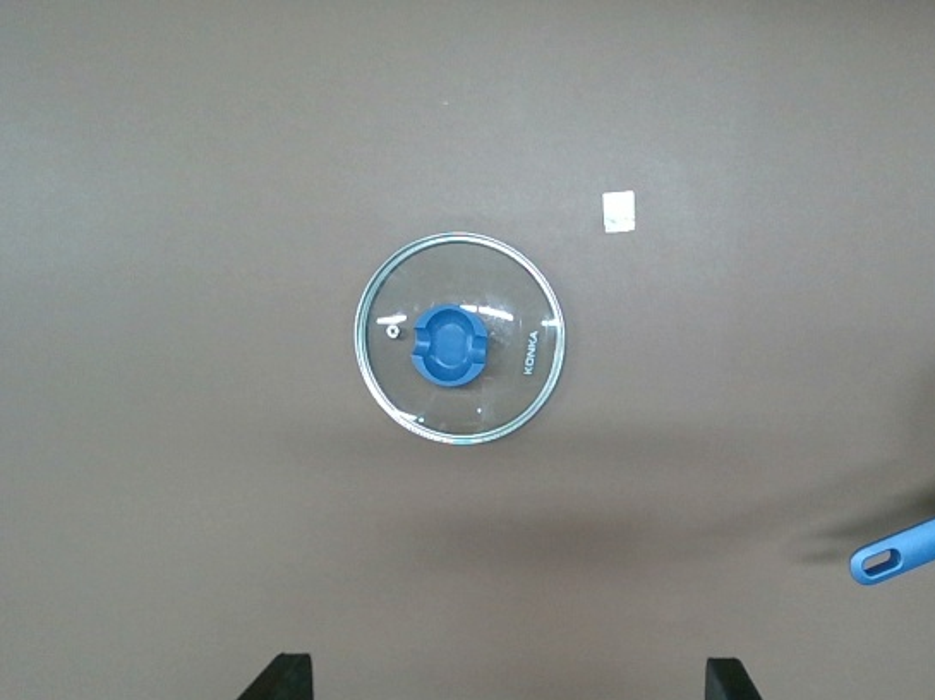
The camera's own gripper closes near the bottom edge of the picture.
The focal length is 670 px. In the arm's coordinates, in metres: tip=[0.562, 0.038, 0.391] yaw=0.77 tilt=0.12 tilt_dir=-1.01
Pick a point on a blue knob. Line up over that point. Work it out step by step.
Blue knob: pixel (452, 335)
Spot straight below the gripper: (553, 396)
Gap right in the image ≈ -0.074 m
Gap up in the image ≈ 0.055 m
Image right, in the arm's axes = (cos(yaw), sin(yaw)) = (cos(0.77), sin(0.77)) = (0.718, 0.696)
Image up, in the arm's axes = (-sin(yaw), cos(yaw)) = (-0.696, 0.718)
Move = gap right · image right + gap up · image up = -0.074 · (0.718, 0.696) + 0.055 · (-0.696, 0.718) = (-0.091, -0.012) m
Goal = tip + move = (0.562, 0.038) + (-0.091, -0.012) = (0.471, 0.026) m
Distance to move = √((-0.091)² + (-0.012)²) = 0.092 m
Already lined up (within 0.02 m)? 0.092 ≥ 0.02, so no
